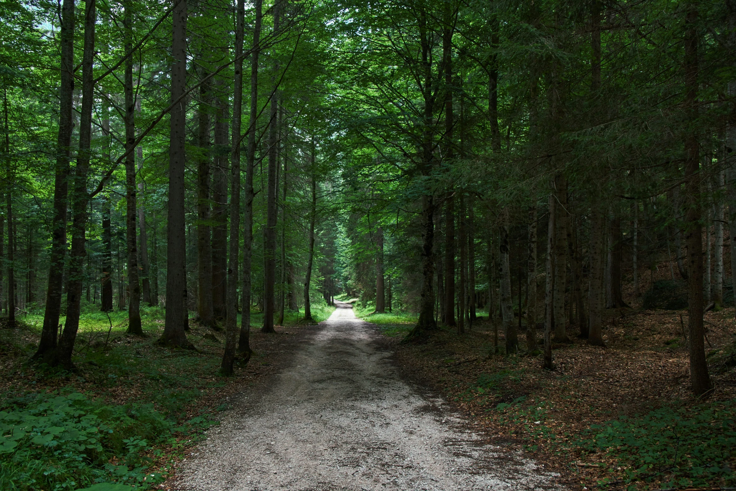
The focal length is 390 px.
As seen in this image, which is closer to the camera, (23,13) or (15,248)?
(23,13)

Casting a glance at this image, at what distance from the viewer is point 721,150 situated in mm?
5812

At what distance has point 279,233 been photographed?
2239 centimetres

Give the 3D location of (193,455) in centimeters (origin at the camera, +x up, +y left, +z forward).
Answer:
(-269, 225, 502)

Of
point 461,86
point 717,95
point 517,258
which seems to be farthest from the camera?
point 517,258

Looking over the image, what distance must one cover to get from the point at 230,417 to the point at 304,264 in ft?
79.4

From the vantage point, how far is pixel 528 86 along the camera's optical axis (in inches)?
301

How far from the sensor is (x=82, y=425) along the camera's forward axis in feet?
15.3

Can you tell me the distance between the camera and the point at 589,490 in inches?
157

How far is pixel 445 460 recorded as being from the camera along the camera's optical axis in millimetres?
4840

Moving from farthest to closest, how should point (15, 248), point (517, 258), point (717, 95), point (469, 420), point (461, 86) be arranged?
point (15, 248), point (517, 258), point (461, 86), point (469, 420), point (717, 95)

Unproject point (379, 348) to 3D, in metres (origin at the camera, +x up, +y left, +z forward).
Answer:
(-3.82, -0.42, 14.48)

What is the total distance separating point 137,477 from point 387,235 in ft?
60.9

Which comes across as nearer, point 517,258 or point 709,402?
point 709,402

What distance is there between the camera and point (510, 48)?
259 inches

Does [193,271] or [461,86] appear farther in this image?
[193,271]

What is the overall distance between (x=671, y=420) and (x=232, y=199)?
9187 millimetres

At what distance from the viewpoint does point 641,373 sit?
7832mm

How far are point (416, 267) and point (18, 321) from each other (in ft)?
49.8

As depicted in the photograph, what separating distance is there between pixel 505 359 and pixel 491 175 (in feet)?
15.6

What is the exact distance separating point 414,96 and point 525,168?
9848mm

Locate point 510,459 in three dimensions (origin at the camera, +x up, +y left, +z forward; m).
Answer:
(-2.64, -1.76, 4.83)

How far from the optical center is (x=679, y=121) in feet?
15.7
